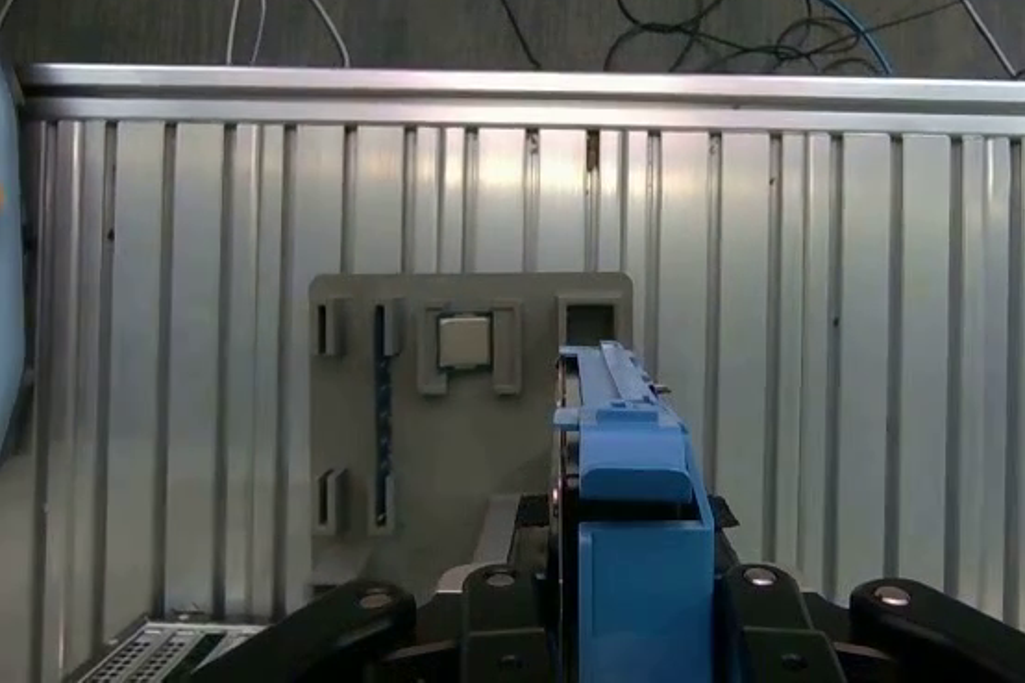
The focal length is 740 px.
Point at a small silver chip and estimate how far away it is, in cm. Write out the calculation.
Location: (463, 341)
Opposite edges: (464, 315), (464, 369)
Span in the image = 369 − 315 = 54 px
Real span ≈ 3.4 cm
Distance from the camera = focal length × real span / span in the image = 740 × 3.4 / 54 = 46.6 cm
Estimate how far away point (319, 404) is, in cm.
47.0
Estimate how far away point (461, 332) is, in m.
0.46
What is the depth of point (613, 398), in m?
0.16
